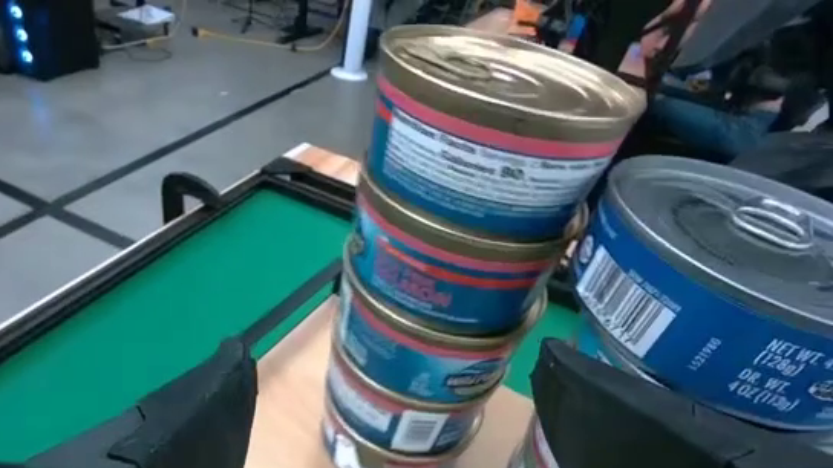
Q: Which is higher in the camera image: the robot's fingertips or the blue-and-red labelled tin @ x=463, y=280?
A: In the camera image, the blue-and-red labelled tin @ x=463, y=280 appears higher than the robot's fingertips.
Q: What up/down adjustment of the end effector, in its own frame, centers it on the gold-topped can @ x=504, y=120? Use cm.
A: In tool coordinates, the vertical delta from the gripper's pointing axis to the gold-topped can @ x=504, y=120 is 5.1 cm up.
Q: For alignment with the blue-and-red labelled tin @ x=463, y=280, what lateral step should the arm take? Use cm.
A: The left/right displacement of the blue-and-red labelled tin @ x=463, y=280 relative to the tool tip is 2.8 cm to the right.
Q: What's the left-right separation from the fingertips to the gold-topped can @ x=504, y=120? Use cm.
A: In the left-right direction, the gold-topped can @ x=504, y=120 is displaced from the claw by 3.2 cm to the right.
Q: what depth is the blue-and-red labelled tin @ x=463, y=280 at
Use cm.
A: The z-distance from the camera to the blue-and-red labelled tin @ x=463, y=280 is 16.5 cm.
